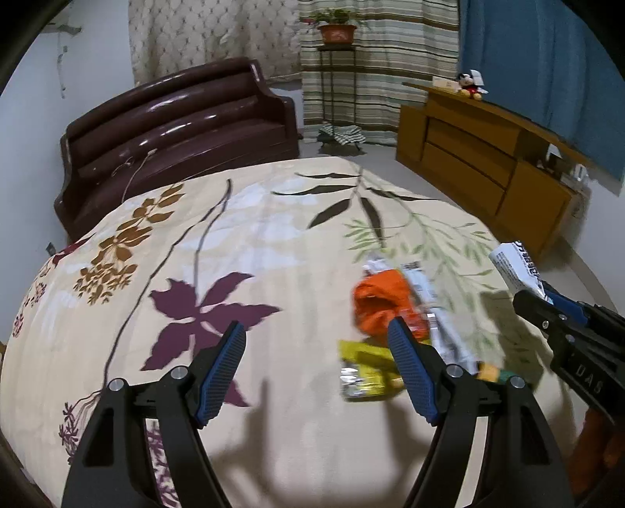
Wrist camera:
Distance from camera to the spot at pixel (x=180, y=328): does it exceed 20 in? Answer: No
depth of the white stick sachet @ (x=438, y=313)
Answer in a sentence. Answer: Its depth is about 5.8 in.
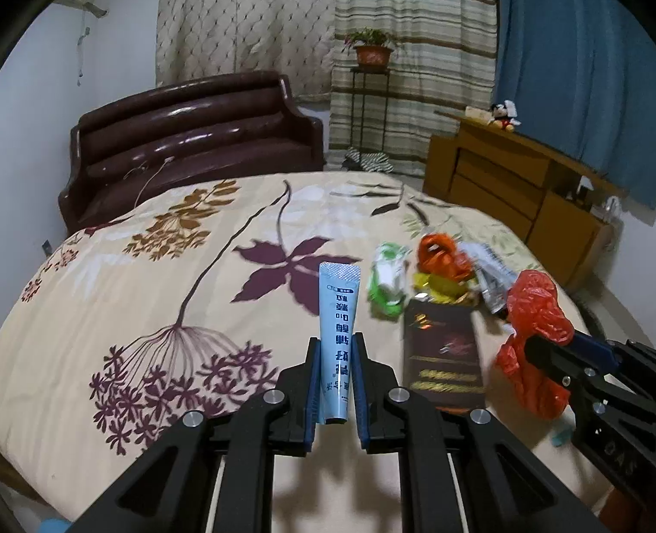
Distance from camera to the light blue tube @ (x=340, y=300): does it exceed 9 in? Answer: No
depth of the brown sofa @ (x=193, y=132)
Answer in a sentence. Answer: Its depth is about 65.7 in.
